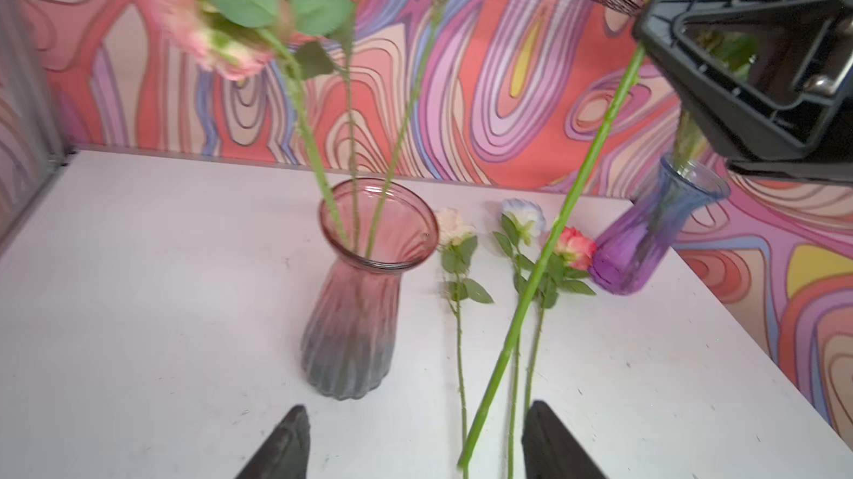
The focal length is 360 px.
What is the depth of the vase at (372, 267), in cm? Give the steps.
Real size ≈ 20.7 cm
Edge pixels: (355, 398), (382, 192)
Apparent size = √((382 - 355)² + (398 - 192)²) = 208 px
Distance from the camera = focal length · real size / apparent size = 360 · 20.7 / 208 = 35.8 cm
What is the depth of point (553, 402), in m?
0.46
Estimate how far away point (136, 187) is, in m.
0.53
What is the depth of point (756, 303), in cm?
70.7
